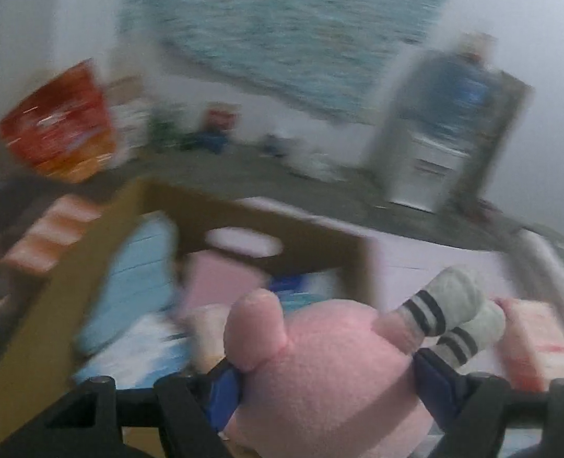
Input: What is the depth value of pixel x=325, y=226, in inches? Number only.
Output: 17.5
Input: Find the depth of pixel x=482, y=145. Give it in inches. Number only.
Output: 66.2
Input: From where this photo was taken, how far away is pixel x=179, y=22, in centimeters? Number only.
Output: 156.0
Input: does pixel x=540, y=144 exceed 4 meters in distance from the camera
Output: no
